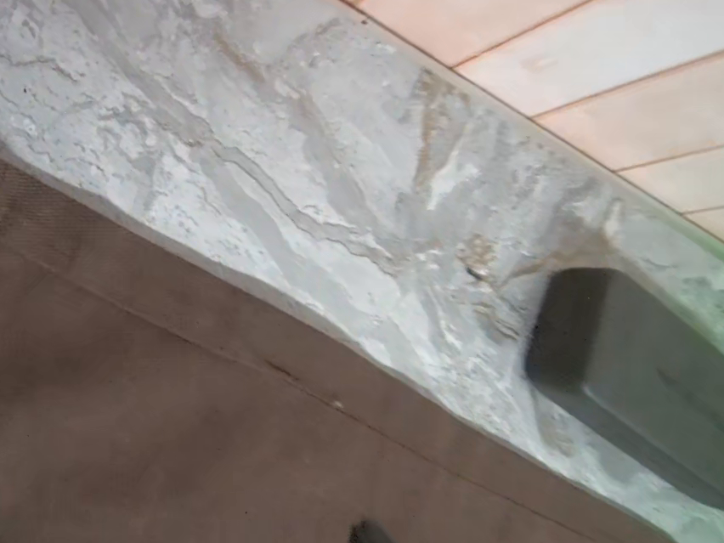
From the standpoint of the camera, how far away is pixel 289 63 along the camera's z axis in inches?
10.05

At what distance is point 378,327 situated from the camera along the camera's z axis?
0.283 meters

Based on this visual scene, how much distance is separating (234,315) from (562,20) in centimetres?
20.3

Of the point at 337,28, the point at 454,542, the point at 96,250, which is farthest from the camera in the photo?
the point at 454,542

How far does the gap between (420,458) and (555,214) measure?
0.487 ft

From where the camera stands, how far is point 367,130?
0.282 meters

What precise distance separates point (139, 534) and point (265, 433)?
0.204 ft

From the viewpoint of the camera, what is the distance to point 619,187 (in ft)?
1.287

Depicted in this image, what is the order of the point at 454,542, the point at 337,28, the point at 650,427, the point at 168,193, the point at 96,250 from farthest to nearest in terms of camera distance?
the point at 650,427 → the point at 454,542 → the point at 337,28 → the point at 168,193 → the point at 96,250

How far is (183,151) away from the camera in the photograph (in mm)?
222

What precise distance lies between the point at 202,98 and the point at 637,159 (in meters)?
0.289

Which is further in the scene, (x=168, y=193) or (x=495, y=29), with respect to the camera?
(x=495, y=29)

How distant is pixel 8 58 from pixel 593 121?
324mm

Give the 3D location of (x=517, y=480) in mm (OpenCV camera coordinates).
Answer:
(70, 96, 332)

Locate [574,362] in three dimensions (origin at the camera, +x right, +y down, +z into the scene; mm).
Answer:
(92, 39, 321)

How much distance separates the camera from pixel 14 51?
180 millimetres

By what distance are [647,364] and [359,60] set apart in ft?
0.648

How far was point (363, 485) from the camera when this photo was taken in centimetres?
27.4

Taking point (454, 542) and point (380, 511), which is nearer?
point (380, 511)

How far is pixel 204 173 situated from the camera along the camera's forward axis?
0.749 ft

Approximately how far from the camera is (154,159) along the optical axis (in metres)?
0.214

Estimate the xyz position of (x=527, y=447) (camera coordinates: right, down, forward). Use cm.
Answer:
(7.5, 8.2, 33.9)

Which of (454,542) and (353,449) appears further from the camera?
(454,542)
